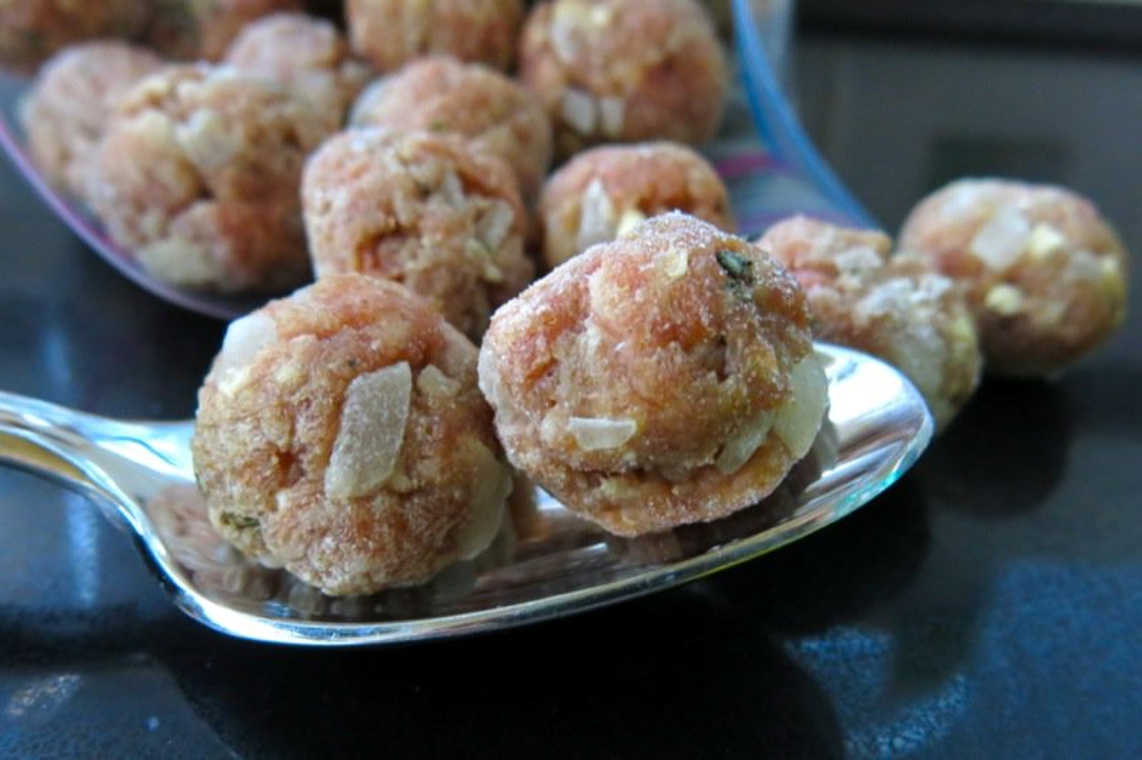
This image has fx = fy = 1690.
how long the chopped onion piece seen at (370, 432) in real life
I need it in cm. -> 1.1 centimeters
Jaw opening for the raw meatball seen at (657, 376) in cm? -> 2.4 centimeters
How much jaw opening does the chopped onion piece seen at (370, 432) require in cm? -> 0.5 centimeters
